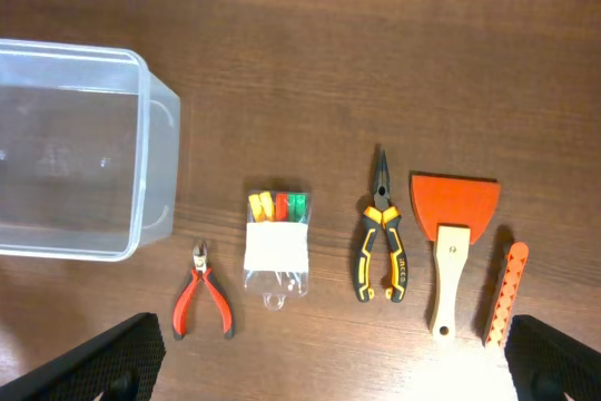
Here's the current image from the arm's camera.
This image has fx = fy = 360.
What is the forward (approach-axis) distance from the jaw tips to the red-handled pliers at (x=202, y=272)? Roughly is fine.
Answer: 26 cm
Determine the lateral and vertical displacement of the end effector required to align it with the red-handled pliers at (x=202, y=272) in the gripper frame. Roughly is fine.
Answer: Left: 14 cm, then down: 17 cm
